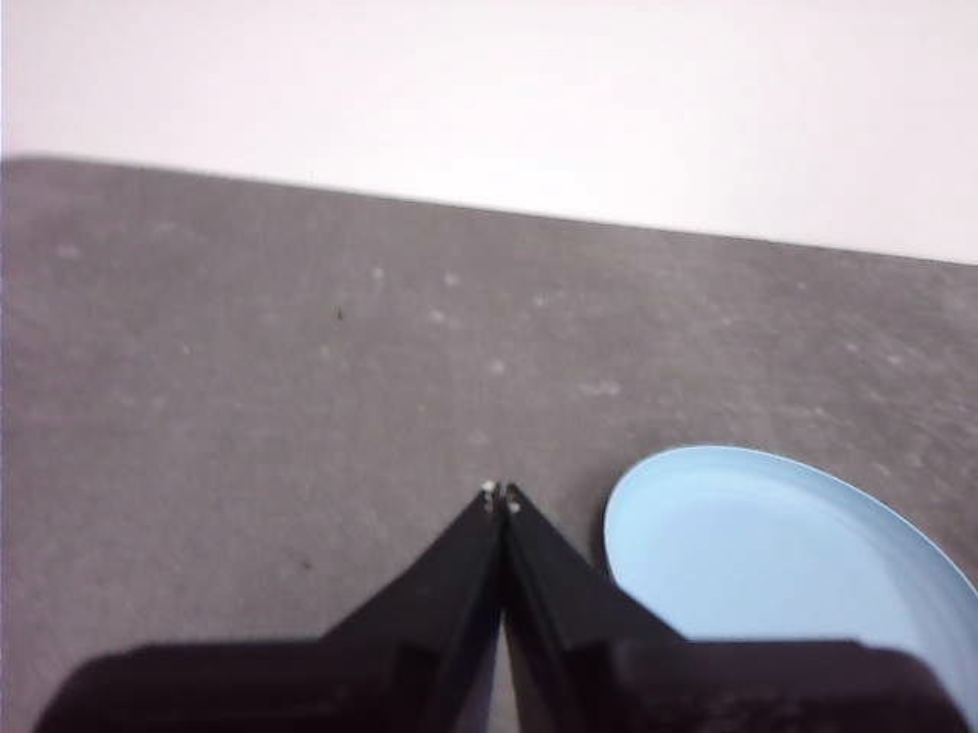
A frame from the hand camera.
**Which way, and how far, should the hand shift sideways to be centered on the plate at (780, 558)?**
Right: 15.6 centimetres

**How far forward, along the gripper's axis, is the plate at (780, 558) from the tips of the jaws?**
21.3 centimetres

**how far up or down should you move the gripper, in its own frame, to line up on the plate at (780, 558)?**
Down: 16.5 centimetres

